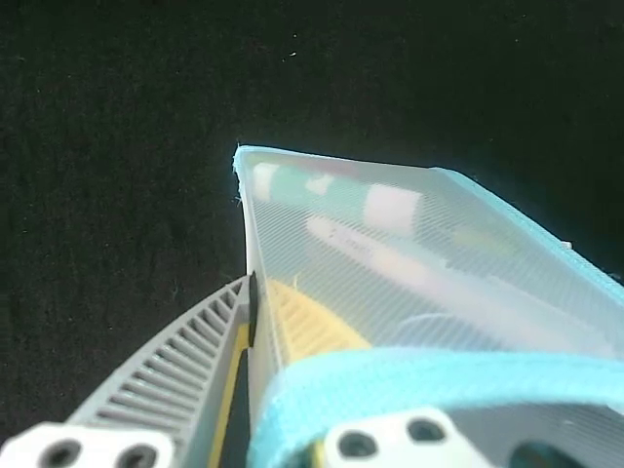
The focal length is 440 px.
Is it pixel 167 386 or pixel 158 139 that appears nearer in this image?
pixel 167 386

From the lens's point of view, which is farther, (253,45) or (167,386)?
(253,45)

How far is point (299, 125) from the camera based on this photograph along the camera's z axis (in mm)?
229

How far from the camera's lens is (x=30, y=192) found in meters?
0.225

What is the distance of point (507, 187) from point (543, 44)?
7.7 centimetres

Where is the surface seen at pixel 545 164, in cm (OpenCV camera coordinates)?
(12.8, -3.4, 23.4)

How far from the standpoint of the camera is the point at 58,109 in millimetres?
224

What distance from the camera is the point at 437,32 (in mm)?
230

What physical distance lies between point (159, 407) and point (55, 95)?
198mm

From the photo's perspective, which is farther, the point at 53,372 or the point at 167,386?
the point at 53,372

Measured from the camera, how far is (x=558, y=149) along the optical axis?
234 millimetres

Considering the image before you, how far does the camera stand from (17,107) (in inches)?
8.79

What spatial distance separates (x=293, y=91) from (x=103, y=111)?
0.097 metres

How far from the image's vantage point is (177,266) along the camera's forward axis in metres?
0.228

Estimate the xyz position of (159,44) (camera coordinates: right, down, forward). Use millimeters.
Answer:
(-72, -93, 225)

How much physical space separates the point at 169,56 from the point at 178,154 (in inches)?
1.95

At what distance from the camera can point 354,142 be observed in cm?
23.0

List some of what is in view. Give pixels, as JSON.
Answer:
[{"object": "pouch", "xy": [409, 375]}, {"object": "white pen", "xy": [390, 262]}]
